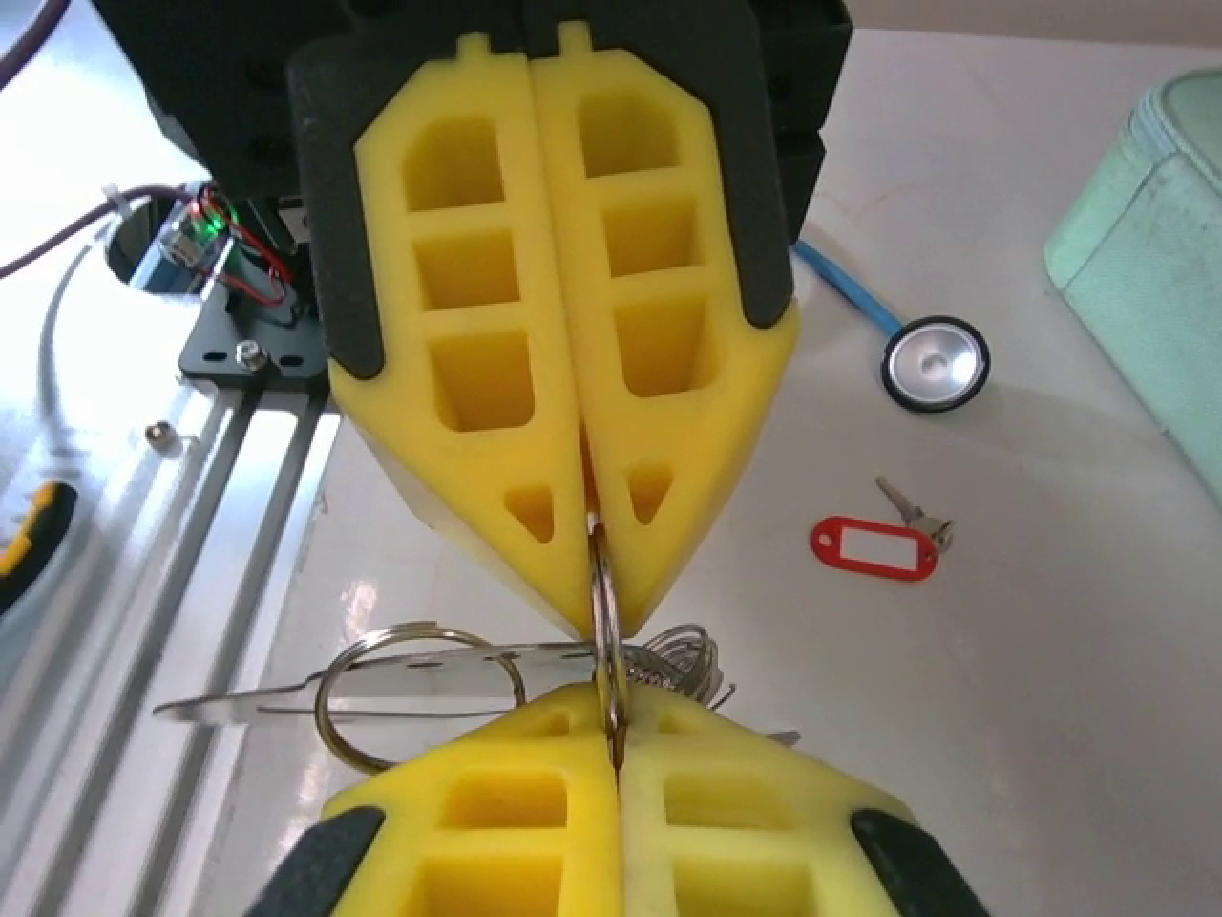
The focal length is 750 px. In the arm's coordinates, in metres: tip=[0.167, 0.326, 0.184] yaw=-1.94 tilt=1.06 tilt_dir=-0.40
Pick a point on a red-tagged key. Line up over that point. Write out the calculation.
Red-tagged key: at (879, 545)
Where the gripper would land: (587, 870)
Error right in the picture ≈ 0.114 m
Error up in the picture ≈ 0.115 m
Picture right, in the arm's axes = (cos(yaw), sin(yaw)) = (cos(-1.94), sin(-1.94)) = (-0.361, -0.933)
Picture up, in the arm's axes = (-sin(yaw), cos(yaw)) = (0.933, -0.361)
Move = error right · picture right + error up · picture up = 0.114 · (-0.361, -0.933) + 0.115 · (0.933, -0.361) = (0.066, -0.148) m
Goal = tip + move = (0.167, 0.326) + (0.066, -0.148) = (0.233, 0.178) m
Length of the move = √(0.066² + (-0.148)²) = 0.162 m
Lined up to begin with (within 0.02 m)? 0.162 ≥ 0.02, so no
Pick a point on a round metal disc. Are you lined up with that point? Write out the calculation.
Round metal disc: at (936, 365)
Where the gripper would land: (587, 870)
Error right in the picture ≈ 0.153 m
Error up in the picture ≈ 0.201 m
Picture right, in the arm's axes = (cos(yaw), sin(yaw)) = (cos(-1.94), sin(-1.94)) = (-0.361, -0.933)
Picture up, in the arm's axes = (-sin(yaw), cos(yaw)) = (0.933, -0.361)
Move = error right · picture right + error up · picture up = 0.153 · (-0.361, -0.933) + 0.201 · (0.933, -0.361) = (0.132, -0.215) m
Goal = tip + move = (0.167, 0.326) + (0.132, -0.215) = (0.299, 0.111) m
Length of the move = √(0.132² + (-0.215)²) = 0.252 m
Lined up (within 0.02 m)? 0.252 ≥ 0.02, so no
